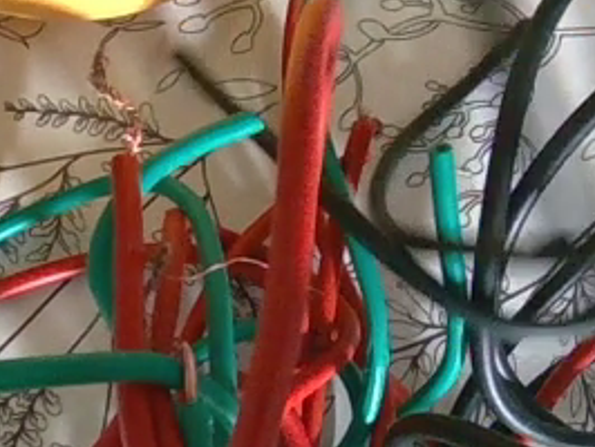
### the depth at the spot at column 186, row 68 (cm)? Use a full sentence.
Looking through the camera, the spot at column 186, row 68 is about 15 cm away.

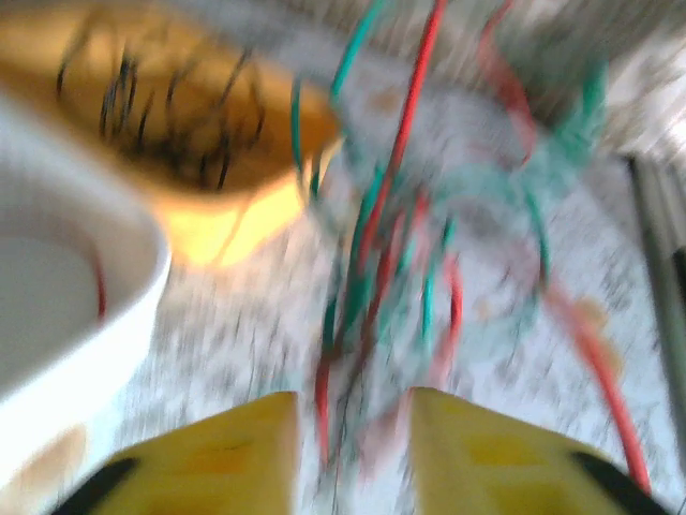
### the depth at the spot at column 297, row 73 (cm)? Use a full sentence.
Looking through the camera, the spot at column 297, row 73 is about 47 cm away.

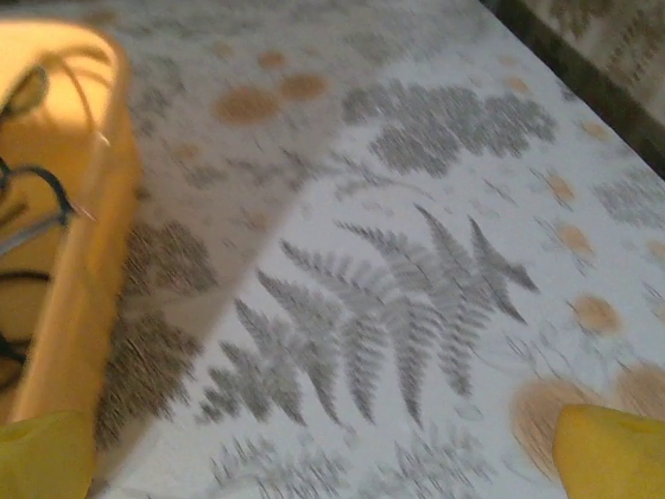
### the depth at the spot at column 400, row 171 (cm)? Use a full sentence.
Looking through the camera, the spot at column 400, row 171 is about 26 cm away.

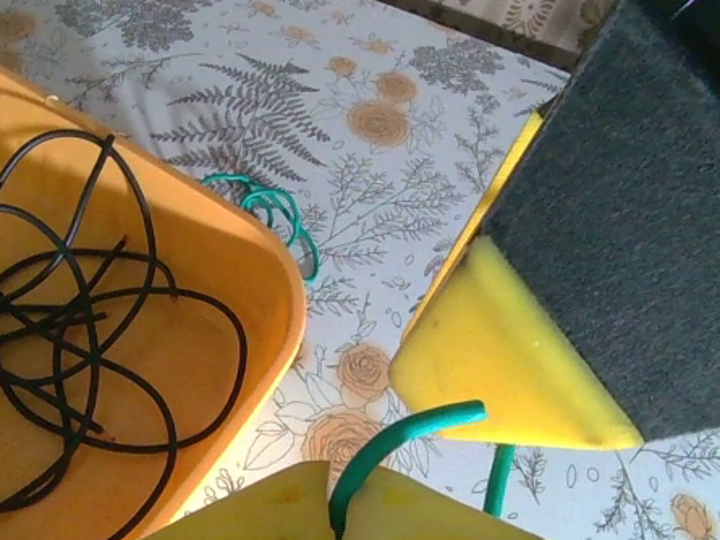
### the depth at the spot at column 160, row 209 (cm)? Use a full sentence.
Looking through the camera, the spot at column 160, row 209 is about 27 cm away.

